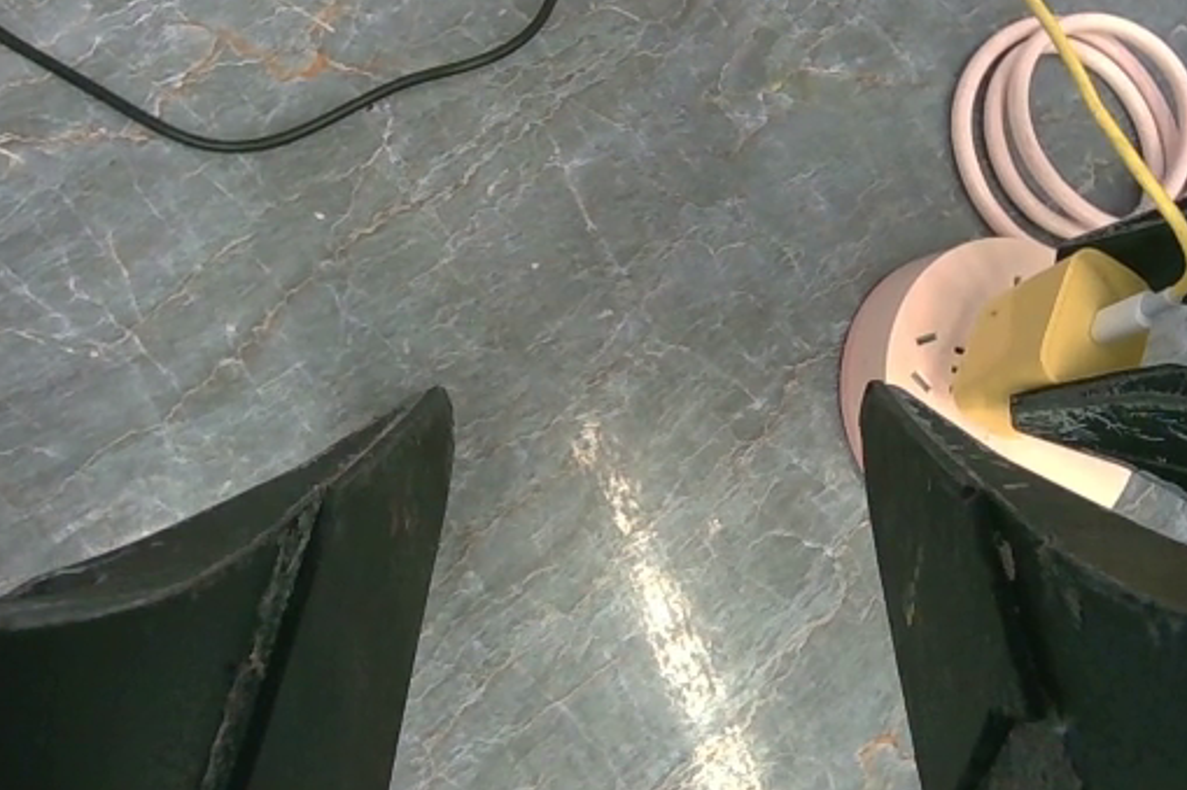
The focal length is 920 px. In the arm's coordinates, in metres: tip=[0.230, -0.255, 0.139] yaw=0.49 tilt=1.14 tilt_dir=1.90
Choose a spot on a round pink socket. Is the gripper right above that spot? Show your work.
Round pink socket: at (922, 348)
Going straight down, the gripper lands at: (521, 460)
Error right in the image ≈ 0.118 m
Error up in the image ≈ 0.034 m
Image right, in the arm's axes = (cos(yaw), sin(yaw)) = (cos(0.49), sin(0.49)) = (0.882, 0.471)
Image up, in the arm's axes = (-sin(yaw), cos(yaw)) = (-0.471, 0.882)
Move = error right × image right + error up × image up = 0.118 × (0.882, 0.471) + 0.034 × (-0.471, 0.882) = (0.088, 0.086) m
New position = tip + move = (0.230, -0.255) + (0.088, 0.086) = (0.318, -0.169) m
Distance to move = √(0.088² + 0.086²) = 0.123 m
Lined up (within 0.02 m)? 0.123 ≥ 0.02, so no
